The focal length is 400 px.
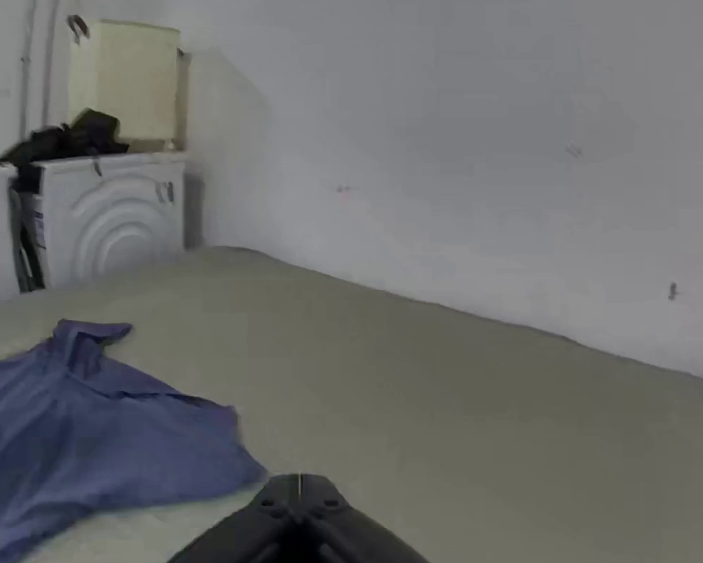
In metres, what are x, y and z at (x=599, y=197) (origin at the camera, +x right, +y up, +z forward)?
(0.617, 0.211, 0.880)

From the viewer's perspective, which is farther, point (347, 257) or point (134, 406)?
point (347, 257)

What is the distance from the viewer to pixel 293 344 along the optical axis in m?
0.748

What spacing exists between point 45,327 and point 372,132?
0.977 m

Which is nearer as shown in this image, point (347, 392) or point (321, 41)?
point (347, 392)

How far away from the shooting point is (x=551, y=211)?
945mm

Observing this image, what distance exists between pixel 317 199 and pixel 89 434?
3.239ft

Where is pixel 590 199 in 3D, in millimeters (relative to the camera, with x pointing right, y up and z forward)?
(597, 205, 892)

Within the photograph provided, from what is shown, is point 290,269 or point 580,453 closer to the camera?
point 580,453

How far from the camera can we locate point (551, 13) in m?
0.811

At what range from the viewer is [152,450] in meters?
0.417

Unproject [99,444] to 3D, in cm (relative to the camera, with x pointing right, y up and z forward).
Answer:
(-30.9, -20.2, 40.7)

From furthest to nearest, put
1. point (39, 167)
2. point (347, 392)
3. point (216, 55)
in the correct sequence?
point (216, 55)
point (39, 167)
point (347, 392)

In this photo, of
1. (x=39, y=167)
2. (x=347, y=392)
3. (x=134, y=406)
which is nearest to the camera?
(x=134, y=406)

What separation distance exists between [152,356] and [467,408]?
1.746 feet

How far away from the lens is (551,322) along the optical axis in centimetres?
99.7

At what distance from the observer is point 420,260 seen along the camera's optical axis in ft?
3.756

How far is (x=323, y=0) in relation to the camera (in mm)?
1081

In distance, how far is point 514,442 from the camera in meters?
0.526

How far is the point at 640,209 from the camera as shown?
834 millimetres

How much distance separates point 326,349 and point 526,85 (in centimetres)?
80.7

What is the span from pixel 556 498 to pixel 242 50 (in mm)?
1520

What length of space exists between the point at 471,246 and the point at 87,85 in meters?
1.314
